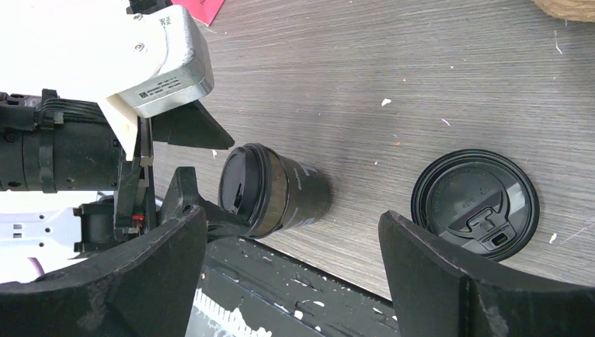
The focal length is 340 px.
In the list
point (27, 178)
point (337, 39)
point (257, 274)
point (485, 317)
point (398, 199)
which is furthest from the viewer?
point (257, 274)

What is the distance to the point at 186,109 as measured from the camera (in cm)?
26.9

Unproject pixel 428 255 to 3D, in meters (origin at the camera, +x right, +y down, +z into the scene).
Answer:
(0.037, 0.024, 0.093)

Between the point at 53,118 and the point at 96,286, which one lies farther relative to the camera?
the point at 53,118

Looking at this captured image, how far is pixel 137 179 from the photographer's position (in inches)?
7.70

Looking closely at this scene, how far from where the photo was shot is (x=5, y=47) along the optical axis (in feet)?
1.971

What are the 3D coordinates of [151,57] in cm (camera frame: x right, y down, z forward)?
(-6.4, -4.8, 14.7)

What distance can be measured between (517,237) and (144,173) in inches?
10.55

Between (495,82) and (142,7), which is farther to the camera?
(495,82)

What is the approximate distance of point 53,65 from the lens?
65.6 centimetres

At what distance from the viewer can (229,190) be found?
0.329 meters

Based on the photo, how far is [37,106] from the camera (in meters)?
0.187

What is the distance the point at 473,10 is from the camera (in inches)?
11.83

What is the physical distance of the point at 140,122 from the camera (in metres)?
0.183

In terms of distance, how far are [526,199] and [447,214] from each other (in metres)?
0.058

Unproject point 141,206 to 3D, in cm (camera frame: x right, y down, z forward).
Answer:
(-10.6, 2.6, 22.9)

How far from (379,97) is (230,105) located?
0.784ft

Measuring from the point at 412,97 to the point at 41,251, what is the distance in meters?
0.472

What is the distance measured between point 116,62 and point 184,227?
0.274 ft

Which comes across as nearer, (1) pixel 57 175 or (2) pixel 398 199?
(1) pixel 57 175

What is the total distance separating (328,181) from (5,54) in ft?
2.096

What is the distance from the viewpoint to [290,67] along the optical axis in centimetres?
43.1

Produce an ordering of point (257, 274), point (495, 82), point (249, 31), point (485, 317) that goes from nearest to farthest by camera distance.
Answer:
point (485, 317), point (495, 82), point (257, 274), point (249, 31)
